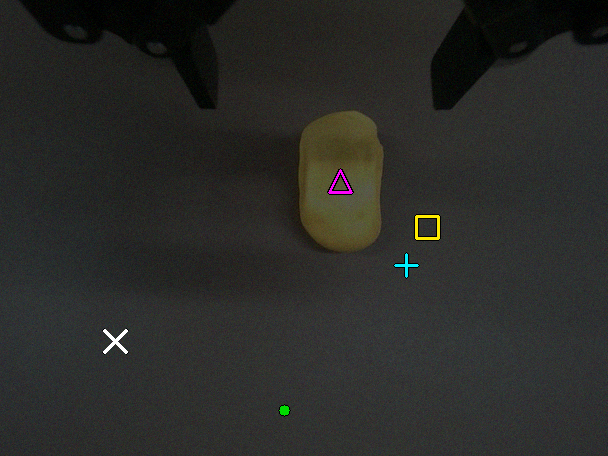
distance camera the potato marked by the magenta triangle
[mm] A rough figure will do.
207
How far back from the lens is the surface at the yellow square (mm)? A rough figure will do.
247
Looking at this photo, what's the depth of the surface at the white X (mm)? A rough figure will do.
227
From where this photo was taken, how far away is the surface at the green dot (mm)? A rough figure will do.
221
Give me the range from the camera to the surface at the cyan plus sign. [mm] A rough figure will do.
241
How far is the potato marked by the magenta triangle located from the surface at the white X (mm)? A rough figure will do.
169
